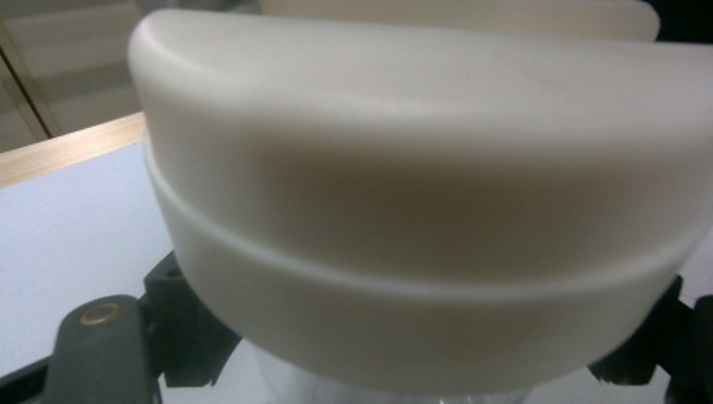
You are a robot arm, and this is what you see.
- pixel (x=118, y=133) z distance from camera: 30.8 centimetres
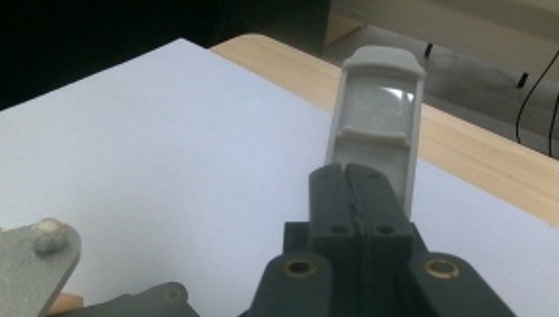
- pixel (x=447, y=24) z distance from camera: 131.7 centimetres
